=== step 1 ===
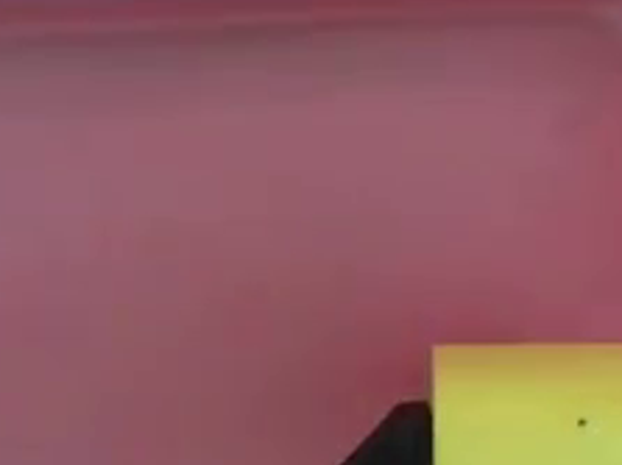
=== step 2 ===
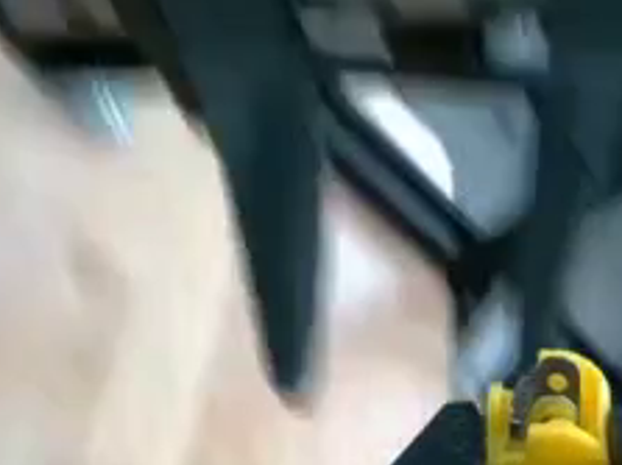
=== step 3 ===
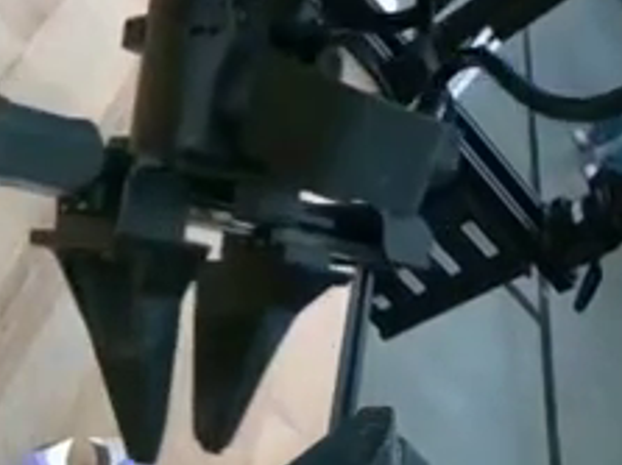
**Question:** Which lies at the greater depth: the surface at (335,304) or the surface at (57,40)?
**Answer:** The surface at (335,304).

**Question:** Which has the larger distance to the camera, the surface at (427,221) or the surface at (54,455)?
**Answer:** The surface at (427,221).

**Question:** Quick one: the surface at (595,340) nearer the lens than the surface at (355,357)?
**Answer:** No.

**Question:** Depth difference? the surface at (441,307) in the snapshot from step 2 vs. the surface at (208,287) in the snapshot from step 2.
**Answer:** 170 mm.

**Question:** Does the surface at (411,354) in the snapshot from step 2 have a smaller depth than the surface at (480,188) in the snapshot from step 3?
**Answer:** Yes.

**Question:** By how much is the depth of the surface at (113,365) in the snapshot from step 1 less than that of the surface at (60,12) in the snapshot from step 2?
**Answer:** 60 mm.

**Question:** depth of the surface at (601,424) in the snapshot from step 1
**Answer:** 91 mm.

